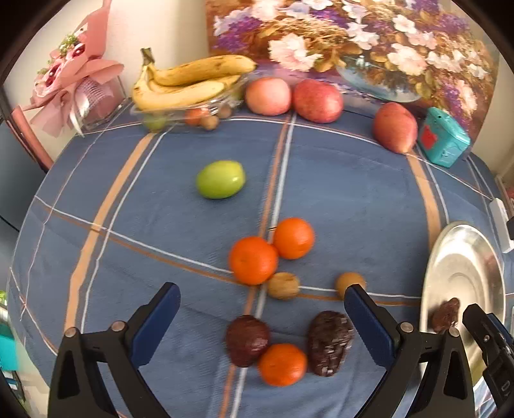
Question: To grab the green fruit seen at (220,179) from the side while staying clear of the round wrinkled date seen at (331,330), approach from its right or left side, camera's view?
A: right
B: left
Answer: B

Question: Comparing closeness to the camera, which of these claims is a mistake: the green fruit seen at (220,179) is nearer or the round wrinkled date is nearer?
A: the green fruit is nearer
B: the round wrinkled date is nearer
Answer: A

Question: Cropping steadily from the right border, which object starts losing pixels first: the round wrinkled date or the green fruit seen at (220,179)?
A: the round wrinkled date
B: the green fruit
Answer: A

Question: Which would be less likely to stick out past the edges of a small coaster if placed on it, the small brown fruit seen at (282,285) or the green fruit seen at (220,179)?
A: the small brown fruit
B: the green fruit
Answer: A

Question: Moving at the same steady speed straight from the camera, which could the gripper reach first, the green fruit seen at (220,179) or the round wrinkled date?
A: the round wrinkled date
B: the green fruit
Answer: A

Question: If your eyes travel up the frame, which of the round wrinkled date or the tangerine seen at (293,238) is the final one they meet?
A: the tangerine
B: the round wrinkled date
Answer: A

